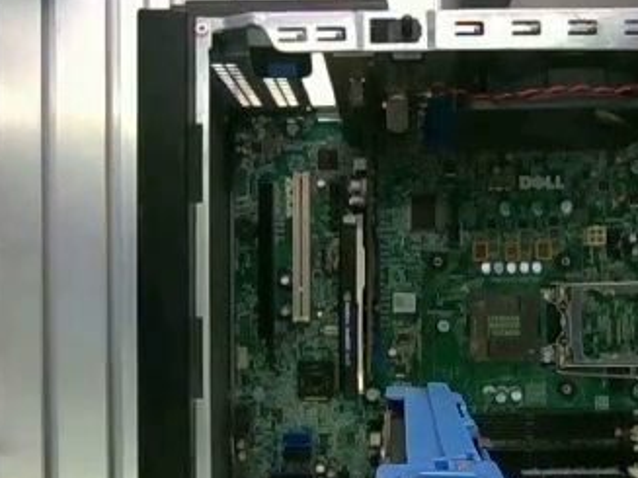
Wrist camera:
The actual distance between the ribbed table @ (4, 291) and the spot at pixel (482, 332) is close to 292 mm.
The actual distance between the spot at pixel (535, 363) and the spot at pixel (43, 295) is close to 300 mm.
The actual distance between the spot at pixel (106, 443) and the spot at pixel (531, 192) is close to 298 mm.
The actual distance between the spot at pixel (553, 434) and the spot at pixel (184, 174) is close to 262 mm.
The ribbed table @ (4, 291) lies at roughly 492 mm from the camera.
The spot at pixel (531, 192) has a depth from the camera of 447 mm.
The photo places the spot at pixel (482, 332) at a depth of 443 mm.
